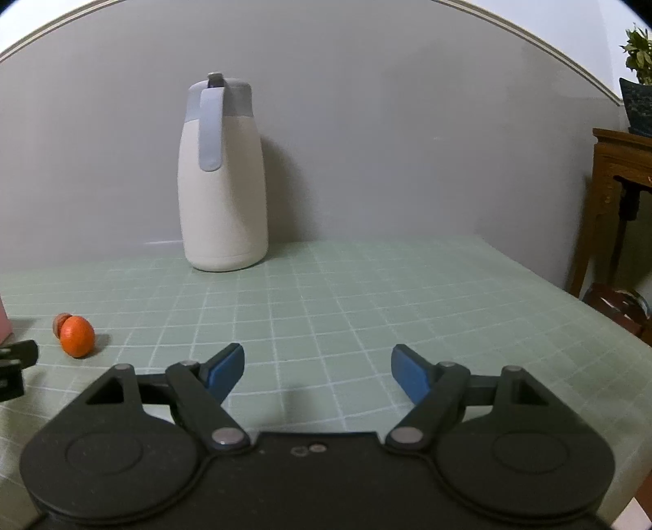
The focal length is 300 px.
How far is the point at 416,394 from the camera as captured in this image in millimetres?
102

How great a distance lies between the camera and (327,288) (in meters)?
0.360

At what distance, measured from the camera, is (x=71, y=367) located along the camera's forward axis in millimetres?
200

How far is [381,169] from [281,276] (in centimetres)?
27.8

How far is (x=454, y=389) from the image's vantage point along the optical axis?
0.243 feet

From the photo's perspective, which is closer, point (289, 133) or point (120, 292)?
point (120, 292)

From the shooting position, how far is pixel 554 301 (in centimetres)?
31.2

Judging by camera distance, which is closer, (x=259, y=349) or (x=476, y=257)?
(x=259, y=349)

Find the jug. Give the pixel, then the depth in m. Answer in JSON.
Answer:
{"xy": [221, 179], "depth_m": 0.350}

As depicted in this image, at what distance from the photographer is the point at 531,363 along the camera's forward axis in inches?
8.26

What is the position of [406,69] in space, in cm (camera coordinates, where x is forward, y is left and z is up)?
(44.9, -16.3, 38.4)

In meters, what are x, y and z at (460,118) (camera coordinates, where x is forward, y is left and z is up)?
(0.498, -0.283, 0.315)

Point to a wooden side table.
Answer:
(603, 183)

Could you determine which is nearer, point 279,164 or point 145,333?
point 145,333

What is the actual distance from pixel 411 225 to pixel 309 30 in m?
0.415

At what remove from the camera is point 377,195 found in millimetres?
530

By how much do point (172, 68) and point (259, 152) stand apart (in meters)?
0.254

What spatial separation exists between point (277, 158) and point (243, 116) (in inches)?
5.35

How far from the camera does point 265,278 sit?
1.261ft
